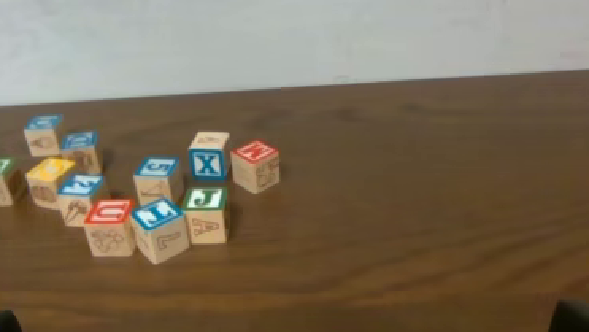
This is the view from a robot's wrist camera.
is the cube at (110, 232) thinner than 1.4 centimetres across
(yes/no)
No
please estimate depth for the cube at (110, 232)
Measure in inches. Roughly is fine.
Roughly 14 inches.
